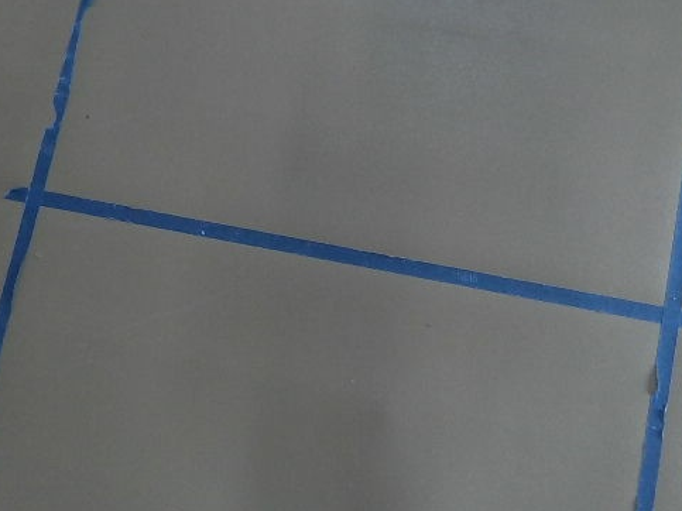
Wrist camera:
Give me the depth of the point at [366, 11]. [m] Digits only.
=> 0.419
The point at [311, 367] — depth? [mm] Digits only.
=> 403
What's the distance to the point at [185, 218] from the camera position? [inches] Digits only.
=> 16.4
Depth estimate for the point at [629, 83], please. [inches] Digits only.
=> 15.7
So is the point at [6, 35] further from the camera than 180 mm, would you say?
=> Yes
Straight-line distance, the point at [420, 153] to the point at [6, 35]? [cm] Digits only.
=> 28.8
